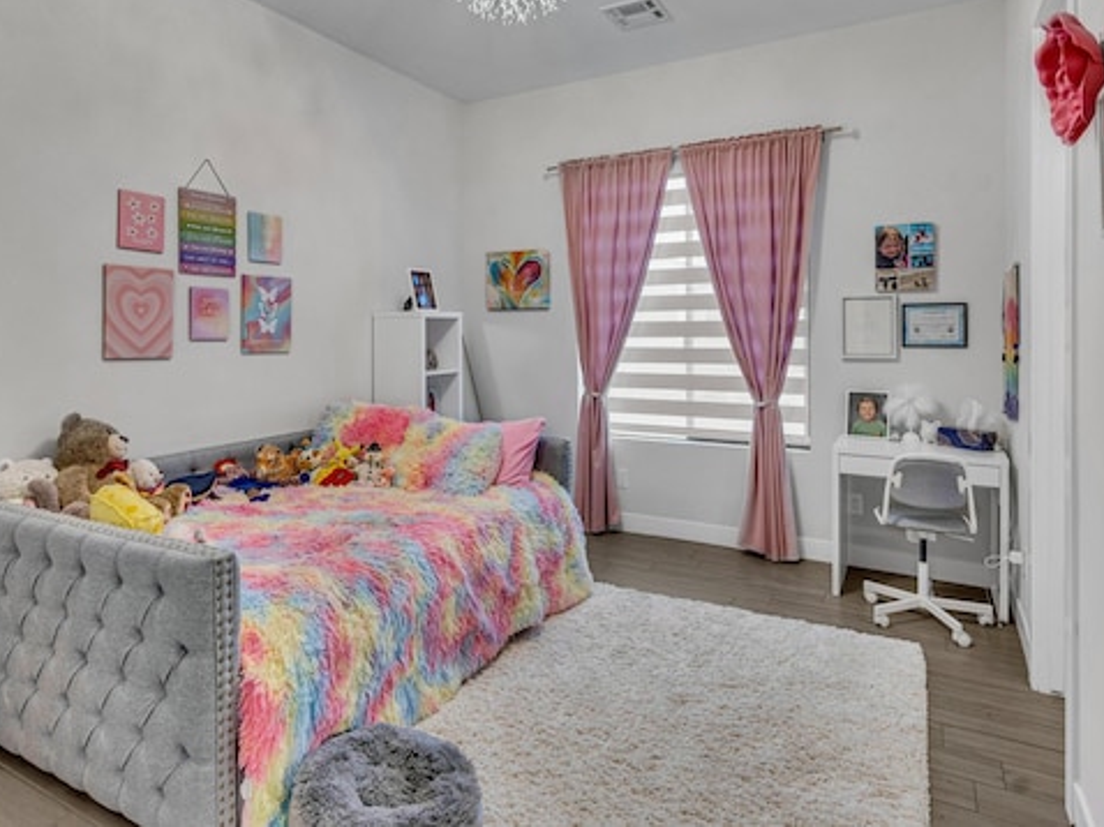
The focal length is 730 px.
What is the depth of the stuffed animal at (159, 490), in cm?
280.9
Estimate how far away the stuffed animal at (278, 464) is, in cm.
341.6
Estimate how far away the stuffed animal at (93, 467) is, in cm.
266.0
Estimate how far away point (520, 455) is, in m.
3.318
